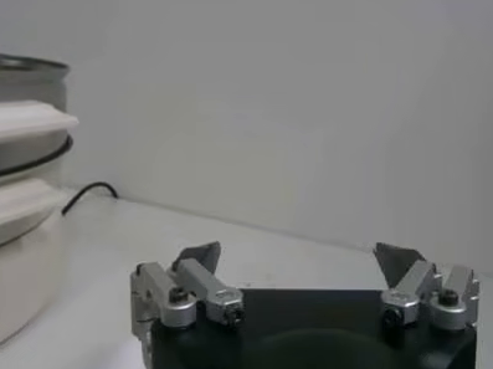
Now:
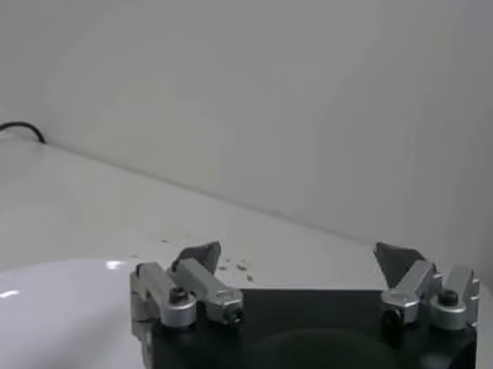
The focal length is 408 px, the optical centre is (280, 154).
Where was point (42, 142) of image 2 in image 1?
[115, 197]
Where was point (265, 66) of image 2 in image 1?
[318, 109]
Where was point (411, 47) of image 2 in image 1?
[459, 77]
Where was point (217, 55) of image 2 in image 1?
[272, 103]
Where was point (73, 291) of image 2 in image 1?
hidden
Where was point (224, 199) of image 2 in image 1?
[290, 236]
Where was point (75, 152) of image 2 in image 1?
[146, 203]
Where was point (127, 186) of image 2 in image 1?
[201, 234]
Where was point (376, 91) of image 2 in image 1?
[429, 121]
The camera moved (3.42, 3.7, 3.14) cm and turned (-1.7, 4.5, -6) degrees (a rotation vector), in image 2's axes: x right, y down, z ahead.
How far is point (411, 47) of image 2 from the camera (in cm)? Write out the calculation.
Match in image 1: (459, 77)
Lens distortion: small
With the camera's turn undone = (459, 77) rotated by (1.7, -4.5, 6) degrees = (430, 84)
Parallax in y = 84 - 47 = 37 px
Pixels from centre = 84 - 154 = -70 px
Depth = (focal length * move down - pixels from centre * move ahead) / parallax = (408 * 3.7 - (-70) * 3.14) / 37 = (1509.6 - (-219.8)) / 37 = 1729.4 / 37 = 46.7 cm
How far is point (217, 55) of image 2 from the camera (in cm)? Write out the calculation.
Match in image 1: (272, 103)
Lens distortion: small
With the camera's turn undone = (272, 103) rotated by (1.7, -4.5, 6) degrees = (246, 88)
Parallax in y = 88 - 55 = 33 px
Pixels from centre = 88 - 154 = -66 px
Depth = (focal length * move down - pixels from centre * move ahead) / parallax = (408 * 3.7 - (-66) * 3.14) / 33 = (1509.6 - (-207.24)) / 33 = 1716.84 / 33 = 52.0 cm
